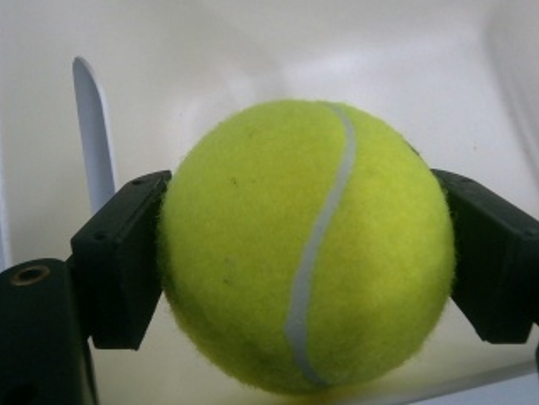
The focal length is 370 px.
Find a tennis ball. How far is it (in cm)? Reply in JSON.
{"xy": [307, 252], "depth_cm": 6.6}
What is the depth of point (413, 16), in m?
0.24
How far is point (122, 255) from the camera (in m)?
0.07
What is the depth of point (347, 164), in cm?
7.0
